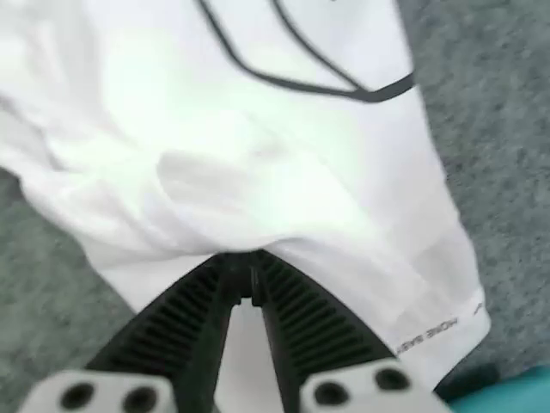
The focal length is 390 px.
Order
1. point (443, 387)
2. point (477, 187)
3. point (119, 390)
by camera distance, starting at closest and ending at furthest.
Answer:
1. point (119, 390)
2. point (477, 187)
3. point (443, 387)

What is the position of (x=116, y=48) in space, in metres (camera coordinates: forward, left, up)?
(0.115, 0.045, 0.045)

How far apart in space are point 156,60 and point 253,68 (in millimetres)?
30

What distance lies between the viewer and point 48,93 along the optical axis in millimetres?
116

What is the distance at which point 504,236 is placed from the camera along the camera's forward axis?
0.175 meters

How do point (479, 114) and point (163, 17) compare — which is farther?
point (479, 114)

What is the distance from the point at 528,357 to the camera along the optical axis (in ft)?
0.678

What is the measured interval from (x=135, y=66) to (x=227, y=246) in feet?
0.205

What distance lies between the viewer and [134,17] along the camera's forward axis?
0.382 ft

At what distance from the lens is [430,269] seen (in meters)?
0.152

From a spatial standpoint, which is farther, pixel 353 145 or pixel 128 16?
pixel 353 145

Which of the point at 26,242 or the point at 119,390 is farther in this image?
the point at 26,242

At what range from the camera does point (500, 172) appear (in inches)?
6.42

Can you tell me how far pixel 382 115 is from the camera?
0.141 m

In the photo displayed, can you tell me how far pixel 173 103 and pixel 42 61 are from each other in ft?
0.126

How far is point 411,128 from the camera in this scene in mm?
146

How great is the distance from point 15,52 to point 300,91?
8.7 cm

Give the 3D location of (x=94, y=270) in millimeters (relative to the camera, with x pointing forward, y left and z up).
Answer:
(145, 65, -25)

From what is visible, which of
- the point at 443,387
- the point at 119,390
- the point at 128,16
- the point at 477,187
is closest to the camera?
the point at 119,390

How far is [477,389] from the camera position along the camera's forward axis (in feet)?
0.677

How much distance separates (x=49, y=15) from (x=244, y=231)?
3.38 inches

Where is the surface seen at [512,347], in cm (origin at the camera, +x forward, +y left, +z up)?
(20.1, -12.5, -7.5)

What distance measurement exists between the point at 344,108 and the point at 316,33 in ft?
0.086
